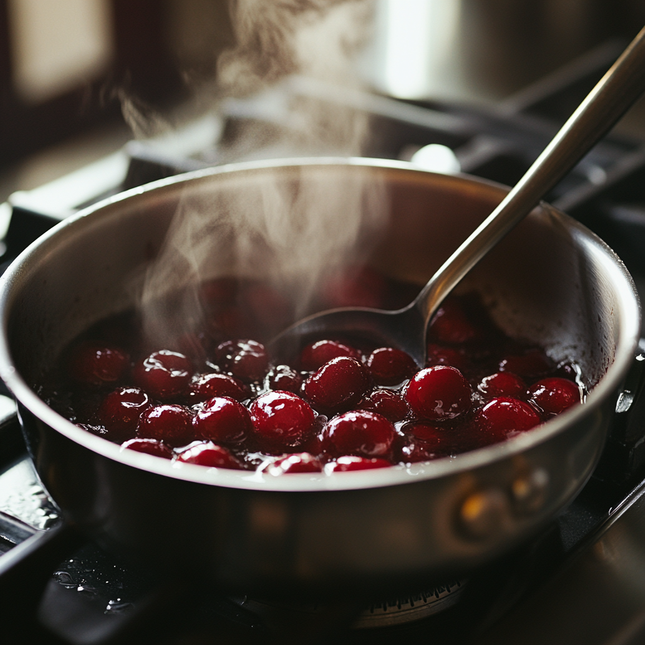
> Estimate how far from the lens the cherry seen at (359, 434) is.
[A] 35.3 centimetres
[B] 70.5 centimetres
[A] 35.3 centimetres
